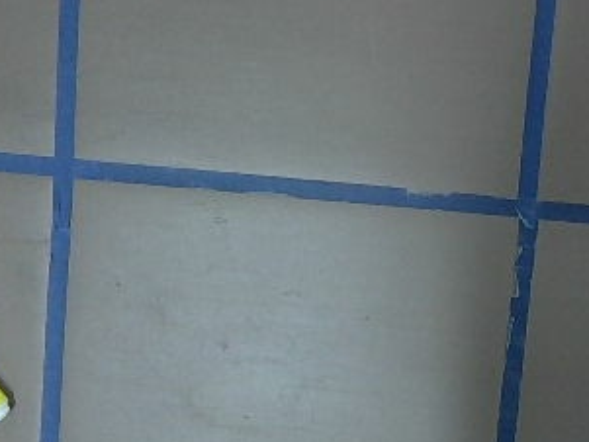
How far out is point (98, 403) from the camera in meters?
0.50

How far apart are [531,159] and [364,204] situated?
0.09 m

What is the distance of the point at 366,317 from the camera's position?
1.548 ft

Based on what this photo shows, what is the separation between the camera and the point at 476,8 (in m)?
0.44

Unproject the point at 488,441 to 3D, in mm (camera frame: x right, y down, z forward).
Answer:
(102, 116, 471)

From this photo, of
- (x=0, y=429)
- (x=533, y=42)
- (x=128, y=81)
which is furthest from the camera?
(x=0, y=429)

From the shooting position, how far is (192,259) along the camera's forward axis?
0.48 meters

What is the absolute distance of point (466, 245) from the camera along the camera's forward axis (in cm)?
46.0

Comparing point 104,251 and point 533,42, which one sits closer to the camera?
point 533,42

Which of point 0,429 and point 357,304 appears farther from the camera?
point 0,429

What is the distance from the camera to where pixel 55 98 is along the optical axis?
0.48 metres

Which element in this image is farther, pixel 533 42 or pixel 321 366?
pixel 321 366

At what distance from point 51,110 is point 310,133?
132mm

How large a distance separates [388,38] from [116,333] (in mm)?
209

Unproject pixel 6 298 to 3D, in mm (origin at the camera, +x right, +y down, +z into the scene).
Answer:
(-148, 40, 498)

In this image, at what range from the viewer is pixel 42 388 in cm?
50.2

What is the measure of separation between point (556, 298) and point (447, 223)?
6.9 cm

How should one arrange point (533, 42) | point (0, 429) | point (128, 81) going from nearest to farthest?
point (533, 42) < point (128, 81) < point (0, 429)

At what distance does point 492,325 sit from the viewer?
46.3cm

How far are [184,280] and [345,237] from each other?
0.09 metres

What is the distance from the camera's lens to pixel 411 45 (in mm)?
451

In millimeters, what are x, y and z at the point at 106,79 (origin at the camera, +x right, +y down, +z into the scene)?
(-94, -72, 475)

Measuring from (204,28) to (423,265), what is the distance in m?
0.16
